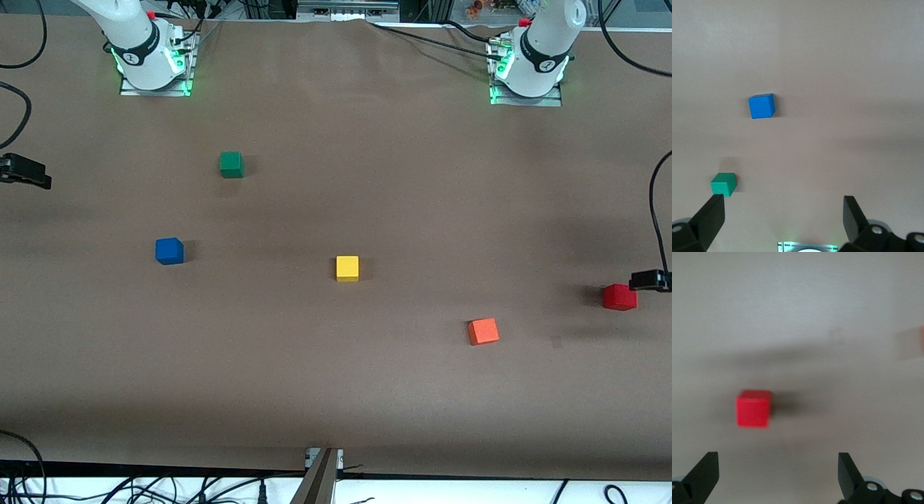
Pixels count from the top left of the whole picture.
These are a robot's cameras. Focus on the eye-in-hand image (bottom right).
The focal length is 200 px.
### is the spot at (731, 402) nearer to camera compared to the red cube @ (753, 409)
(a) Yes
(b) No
b

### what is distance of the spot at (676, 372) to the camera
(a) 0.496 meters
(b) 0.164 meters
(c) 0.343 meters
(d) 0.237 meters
c

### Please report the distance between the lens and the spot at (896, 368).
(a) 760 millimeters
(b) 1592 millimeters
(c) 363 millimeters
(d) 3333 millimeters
c

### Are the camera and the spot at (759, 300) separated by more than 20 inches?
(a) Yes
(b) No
b

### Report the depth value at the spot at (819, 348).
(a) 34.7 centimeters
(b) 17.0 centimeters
a

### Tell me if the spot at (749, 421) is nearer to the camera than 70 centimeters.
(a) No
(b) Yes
b

